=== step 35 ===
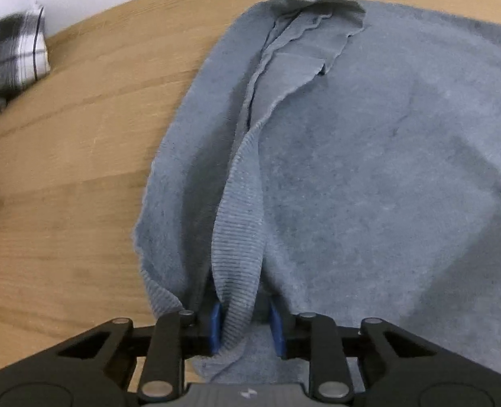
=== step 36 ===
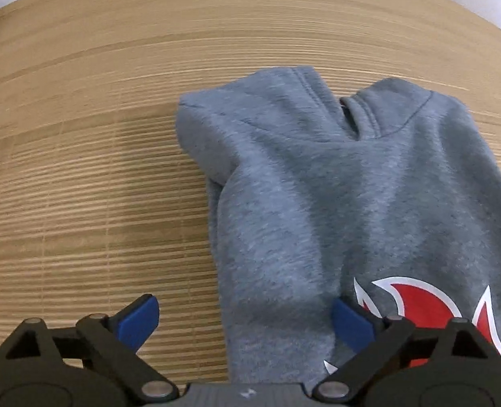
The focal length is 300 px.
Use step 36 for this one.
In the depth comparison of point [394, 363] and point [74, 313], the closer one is point [394, 363].
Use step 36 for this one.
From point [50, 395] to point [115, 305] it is 15.5 centimetres.
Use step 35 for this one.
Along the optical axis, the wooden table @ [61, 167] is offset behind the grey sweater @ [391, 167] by 8.9 centimetres.
